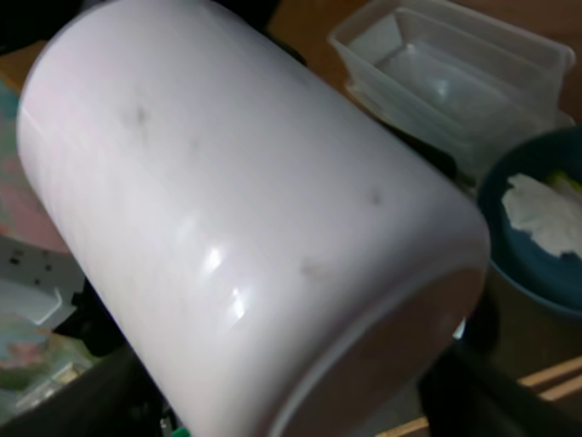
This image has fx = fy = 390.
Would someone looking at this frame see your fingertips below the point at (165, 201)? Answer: yes
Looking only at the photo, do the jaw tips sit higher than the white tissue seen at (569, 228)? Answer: no
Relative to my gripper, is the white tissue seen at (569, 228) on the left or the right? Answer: right
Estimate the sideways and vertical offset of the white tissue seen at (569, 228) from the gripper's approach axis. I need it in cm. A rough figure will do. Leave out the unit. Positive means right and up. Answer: 25, -8
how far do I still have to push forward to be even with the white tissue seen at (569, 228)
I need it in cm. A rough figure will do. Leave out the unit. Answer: 24
